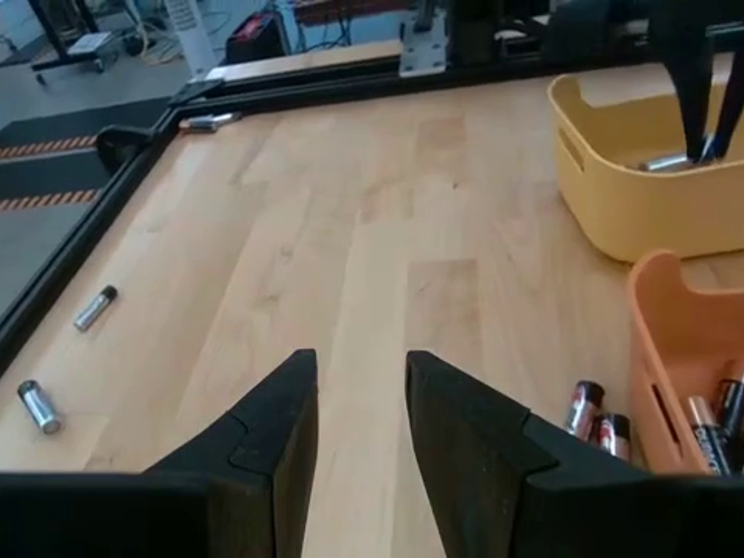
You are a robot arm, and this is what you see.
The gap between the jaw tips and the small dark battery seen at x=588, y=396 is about 193 millimetres.
